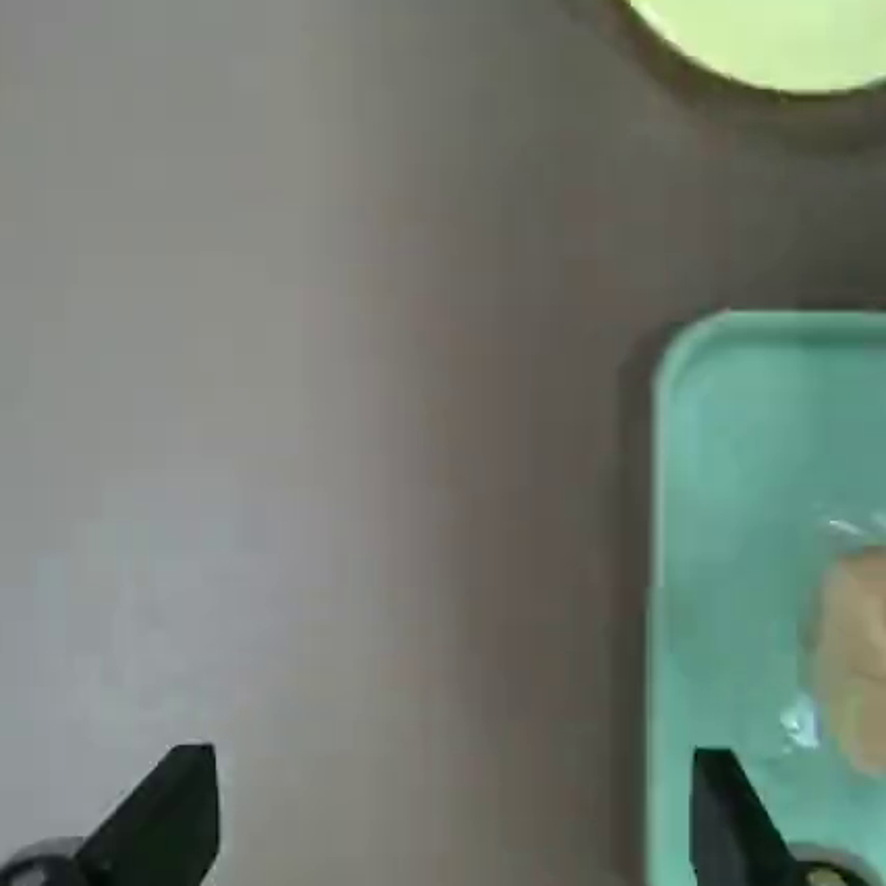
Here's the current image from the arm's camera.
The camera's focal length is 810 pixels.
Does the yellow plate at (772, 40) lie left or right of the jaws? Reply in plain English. Relative to the gripper, the yellow plate at (772, 40) is on the right.
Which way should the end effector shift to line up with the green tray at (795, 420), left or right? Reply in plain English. Relative to my fingers, the green tray at (795, 420) is on my right.
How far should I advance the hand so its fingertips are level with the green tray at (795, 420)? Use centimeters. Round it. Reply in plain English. Counting only the direction the gripper points, the green tray at (795, 420) is ahead of the jaw tips by 20 cm.
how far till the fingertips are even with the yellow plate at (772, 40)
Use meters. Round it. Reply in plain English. To be level with the yellow plate at (772, 40), the gripper must still advance 0.20 m.
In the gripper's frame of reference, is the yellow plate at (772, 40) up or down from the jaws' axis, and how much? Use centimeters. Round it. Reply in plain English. The gripper's vertical error to the yellow plate at (772, 40), expressed in its own frame, is 21 cm up.
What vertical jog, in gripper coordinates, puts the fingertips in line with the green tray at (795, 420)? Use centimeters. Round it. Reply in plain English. In gripper coordinates, the vertical correction needed to align with the green tray at (795, 420) is 6 cm up.
